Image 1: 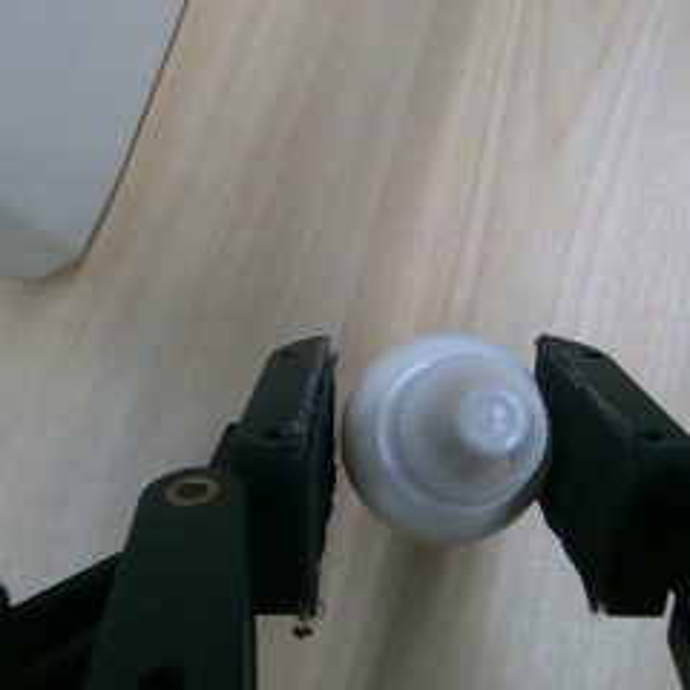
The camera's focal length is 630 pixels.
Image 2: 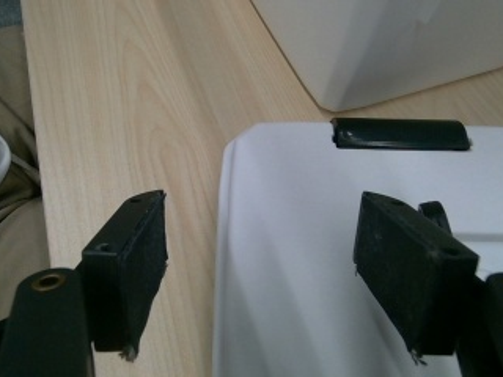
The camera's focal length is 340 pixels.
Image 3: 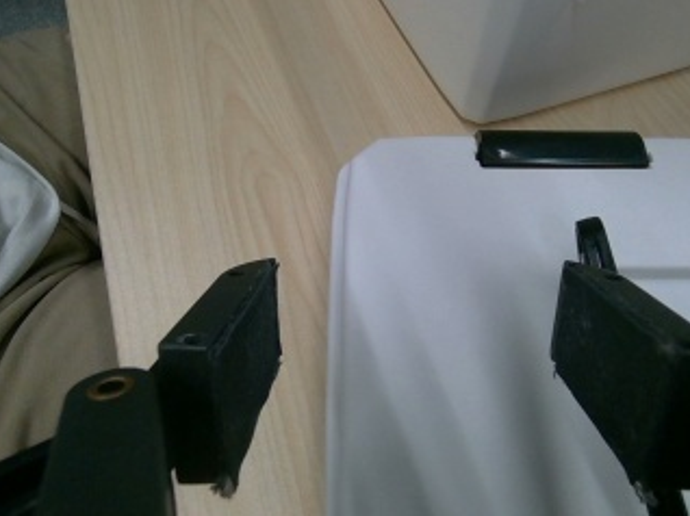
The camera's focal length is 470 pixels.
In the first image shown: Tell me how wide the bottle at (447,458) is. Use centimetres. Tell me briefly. The bottle at (447,458) has a width of 2.9 centimetres.
